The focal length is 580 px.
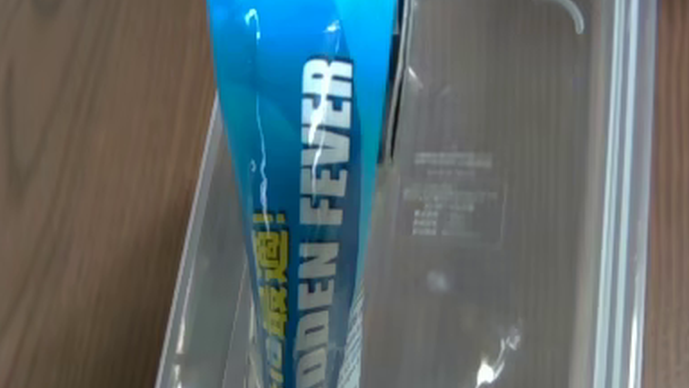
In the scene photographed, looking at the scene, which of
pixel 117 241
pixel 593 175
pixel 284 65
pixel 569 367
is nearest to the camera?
pixel 284 65

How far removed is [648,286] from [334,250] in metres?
0.205

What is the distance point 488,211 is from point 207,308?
0.482 feet

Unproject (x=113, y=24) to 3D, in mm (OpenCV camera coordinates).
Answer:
(-155, -114, 384)

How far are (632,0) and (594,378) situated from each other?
0.540ft

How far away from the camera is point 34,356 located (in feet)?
1.052

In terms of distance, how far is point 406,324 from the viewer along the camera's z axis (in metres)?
0.259

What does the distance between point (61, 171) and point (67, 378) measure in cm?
13.0

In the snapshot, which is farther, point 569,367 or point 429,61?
point 429,61

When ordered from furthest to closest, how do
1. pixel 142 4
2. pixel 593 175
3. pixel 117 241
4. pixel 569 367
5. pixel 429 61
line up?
pixel 142 4, pixel 117 241, pixel 429 61, pixel 593 175, pixel 569 367

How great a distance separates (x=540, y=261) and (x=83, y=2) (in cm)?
34.7

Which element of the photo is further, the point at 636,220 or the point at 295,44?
the point at 636,220

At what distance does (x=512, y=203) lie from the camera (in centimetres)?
26.1

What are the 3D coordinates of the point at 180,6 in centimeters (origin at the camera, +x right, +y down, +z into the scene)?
(-10.5, -11.9, 36.8)

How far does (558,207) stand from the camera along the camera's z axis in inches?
10.05

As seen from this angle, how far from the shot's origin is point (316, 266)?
7.0 centimetres

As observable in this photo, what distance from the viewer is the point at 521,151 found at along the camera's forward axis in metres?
0.268

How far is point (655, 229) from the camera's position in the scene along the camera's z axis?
24.1 centimetres

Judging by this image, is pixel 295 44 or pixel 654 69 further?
pixel 654 69

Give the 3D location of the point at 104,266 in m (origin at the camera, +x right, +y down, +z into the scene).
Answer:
(-0.139, 0.042, 0.324)

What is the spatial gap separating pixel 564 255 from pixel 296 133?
20.7 cm

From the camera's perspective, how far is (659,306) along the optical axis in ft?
0.761

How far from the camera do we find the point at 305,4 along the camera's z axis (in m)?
0.067
